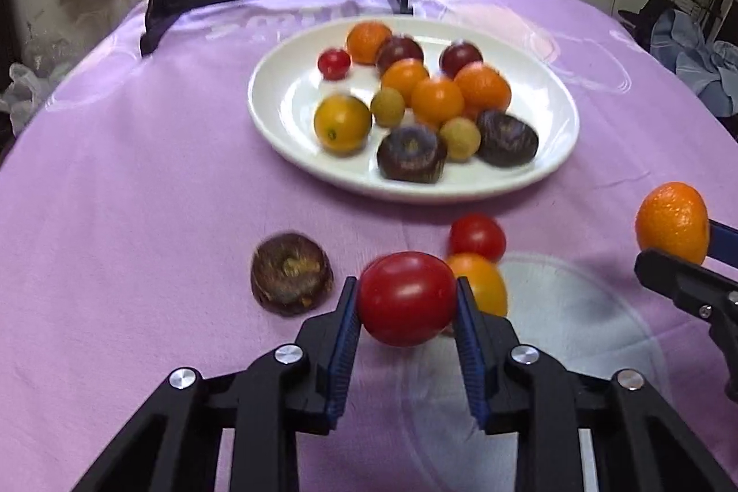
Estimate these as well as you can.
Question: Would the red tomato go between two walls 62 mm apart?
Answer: Yes.

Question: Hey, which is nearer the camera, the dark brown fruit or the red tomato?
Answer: The red tomato.

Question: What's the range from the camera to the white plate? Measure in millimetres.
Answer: 264 mm.

